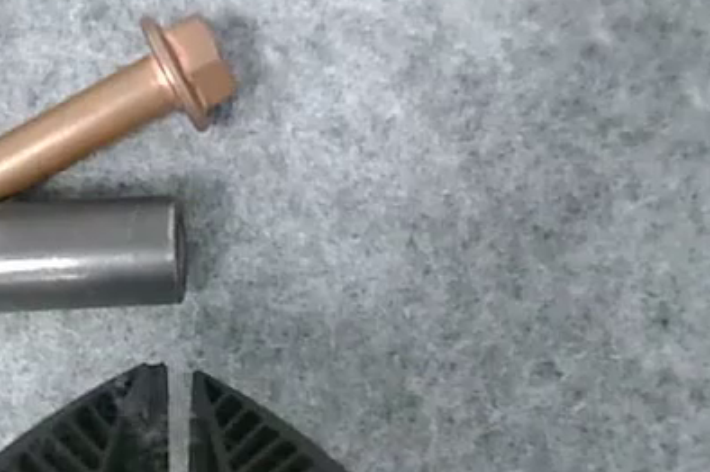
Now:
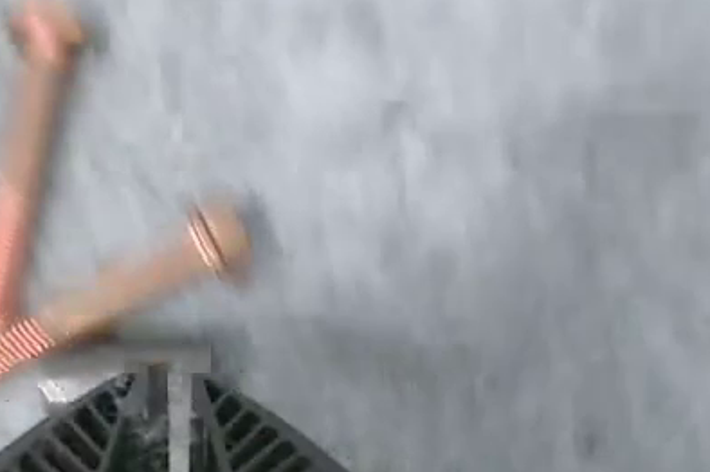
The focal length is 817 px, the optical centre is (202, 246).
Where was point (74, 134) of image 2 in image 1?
out of view
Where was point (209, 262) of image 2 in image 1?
[177, 99]
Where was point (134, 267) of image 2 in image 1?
[78, 103]
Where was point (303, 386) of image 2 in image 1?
[300, 251]
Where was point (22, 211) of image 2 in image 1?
out of view
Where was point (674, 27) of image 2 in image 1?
out of view
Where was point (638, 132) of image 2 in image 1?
out of view
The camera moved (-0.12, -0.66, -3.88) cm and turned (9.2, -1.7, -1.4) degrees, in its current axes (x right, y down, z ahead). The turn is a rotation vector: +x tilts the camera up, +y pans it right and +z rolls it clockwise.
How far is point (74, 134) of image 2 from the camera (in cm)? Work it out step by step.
Match in image 1: out of view, so can't triangulate
Estimated depth ≈ 19.3 cm
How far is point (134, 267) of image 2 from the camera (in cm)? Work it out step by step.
Match in image 1: (78, 103)
Lens distortion: small
Without the rotation = (78, 103) rotated by (-9.2, 1.7, 1.4) degrees = (106, 233)
Parallax in y = 233 − 267 = -34 px
Pixels from centre = 233 − 246 = -13 px
Depth = (focal length × move down − pixels from centre × move ahead) ÷ parallax = (817 × (-0.66) − (-13) × (-3.88)) ÷ (-34) = (-539.22 − 50.44) ÷ (-34) = -589.66 ÷ (-34) = 17.3 cm
